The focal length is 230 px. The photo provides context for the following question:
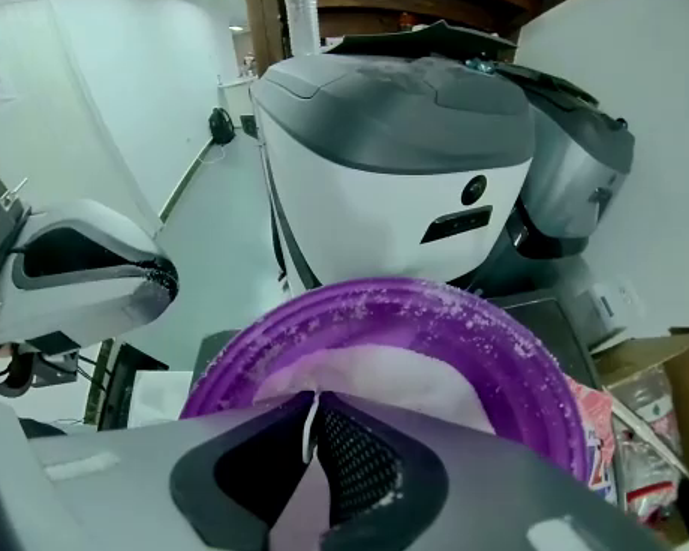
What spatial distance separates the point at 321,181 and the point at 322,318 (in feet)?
0.767

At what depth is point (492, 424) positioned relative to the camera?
124 mm

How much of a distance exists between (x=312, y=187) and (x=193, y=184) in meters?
2.588

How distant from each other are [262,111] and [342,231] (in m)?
0.245

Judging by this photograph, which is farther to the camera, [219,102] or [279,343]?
[219,102]

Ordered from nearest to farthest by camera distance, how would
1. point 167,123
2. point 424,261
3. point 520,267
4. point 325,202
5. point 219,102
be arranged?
point 325,202 < point 424,261 < point 520,267 < point 167,123 < point 219,102

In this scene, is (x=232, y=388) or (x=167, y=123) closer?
(x=232, y=388)

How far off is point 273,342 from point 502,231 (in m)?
0.853

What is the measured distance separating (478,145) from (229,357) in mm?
355

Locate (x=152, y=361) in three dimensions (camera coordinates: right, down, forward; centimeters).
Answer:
(-31.4, 14.2, 28.2)

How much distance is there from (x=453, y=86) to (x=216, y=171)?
281.3 cm

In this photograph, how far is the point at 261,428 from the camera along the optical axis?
0.204 feet

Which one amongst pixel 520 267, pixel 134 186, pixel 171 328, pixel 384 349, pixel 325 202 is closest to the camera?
pixel 384 349

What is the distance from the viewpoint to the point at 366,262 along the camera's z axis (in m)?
0.378

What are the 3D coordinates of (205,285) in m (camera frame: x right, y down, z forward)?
(-0.895, 0.060, 1.308)

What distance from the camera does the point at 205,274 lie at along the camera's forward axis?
1.361m

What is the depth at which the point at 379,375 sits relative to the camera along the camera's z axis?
0.134 metres

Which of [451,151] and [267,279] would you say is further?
[267,279]

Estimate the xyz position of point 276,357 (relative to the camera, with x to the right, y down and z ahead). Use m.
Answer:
(-0.033, 0.040, 0.103)

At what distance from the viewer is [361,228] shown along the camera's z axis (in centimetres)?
32.8

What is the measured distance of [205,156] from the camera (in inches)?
101.78

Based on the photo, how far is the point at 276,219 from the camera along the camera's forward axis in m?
0.544

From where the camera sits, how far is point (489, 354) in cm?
10.4
